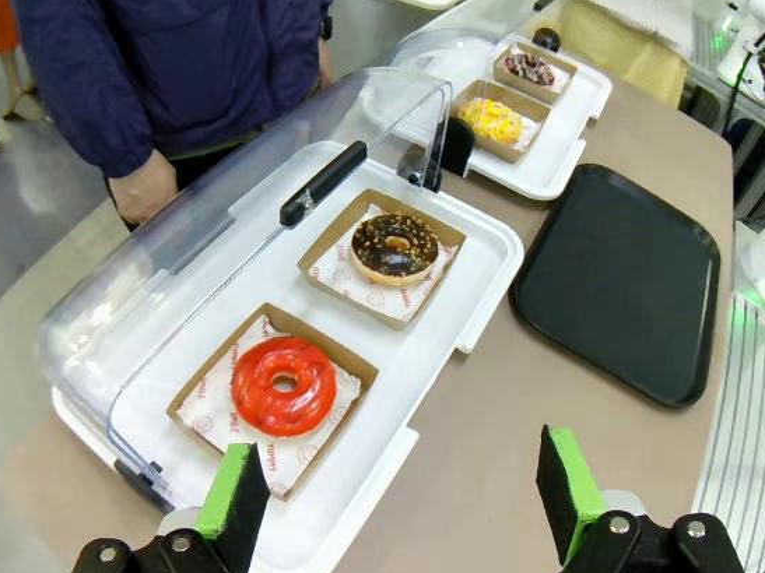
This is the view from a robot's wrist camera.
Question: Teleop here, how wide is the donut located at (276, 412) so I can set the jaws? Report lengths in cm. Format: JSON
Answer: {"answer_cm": 8.9}

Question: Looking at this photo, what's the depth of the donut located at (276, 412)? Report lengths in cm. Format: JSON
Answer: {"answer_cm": 40.5}

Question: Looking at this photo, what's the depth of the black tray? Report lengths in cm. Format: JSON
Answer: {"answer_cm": 58.5}

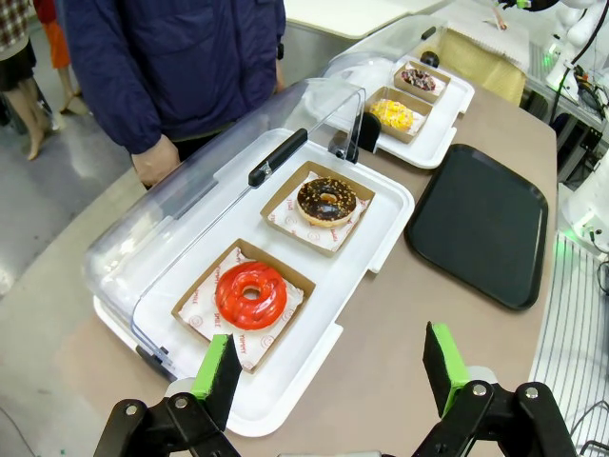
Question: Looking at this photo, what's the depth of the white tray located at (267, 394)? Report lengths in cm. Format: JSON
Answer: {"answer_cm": 38.1}

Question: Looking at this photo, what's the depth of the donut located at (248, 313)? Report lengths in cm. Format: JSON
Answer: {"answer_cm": 40.6}

